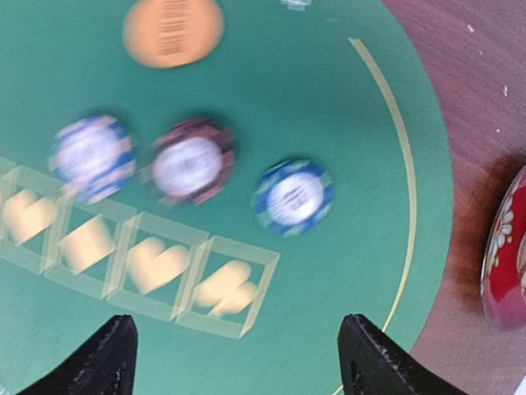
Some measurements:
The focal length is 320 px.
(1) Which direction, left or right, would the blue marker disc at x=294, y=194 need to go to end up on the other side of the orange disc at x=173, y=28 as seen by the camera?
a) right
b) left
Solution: b
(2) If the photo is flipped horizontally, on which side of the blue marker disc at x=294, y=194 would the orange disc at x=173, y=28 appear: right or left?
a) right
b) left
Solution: a
